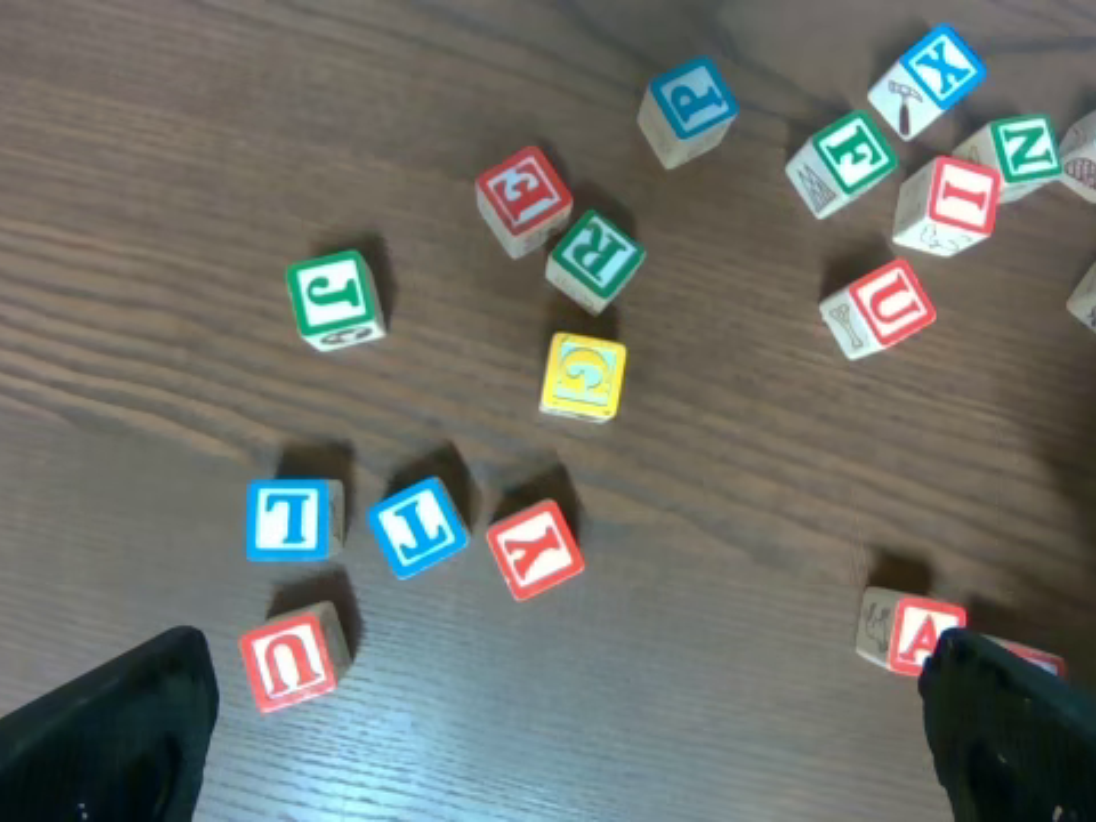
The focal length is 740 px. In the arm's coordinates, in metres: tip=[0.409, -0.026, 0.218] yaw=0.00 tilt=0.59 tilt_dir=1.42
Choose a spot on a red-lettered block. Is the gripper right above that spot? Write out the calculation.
Red-lettered block: pixel (535, 546)
Where the gripper would land: (508, 560)
Error right in the image ≈ 0.010 m
Error up in the image ≈ 0.005 m
Image right, in the arm's axes = (cos(yaw), sin(yaw)) = (cos(0.00), sin(0.00)) = (1.000, 0.000)
Image up, in the arm's axes = (-sin(yaw), cos(yaw)) = (0.000, 1.000)
Move = error right · image right + error up · image up = 0.010 · (1.000, 0.000) + 0.005 · (0.000, 1.000) = (0.010, 0.005) m
Target = tip + move = (0.409, -0.026) + (0.010, 0.005) = (0.419, -0.021) m
Distance to move = √(0.010² + 0.005²) = 0.011 m
Lined up (within 0.02 m)? 0.011 < 0.02, so yes
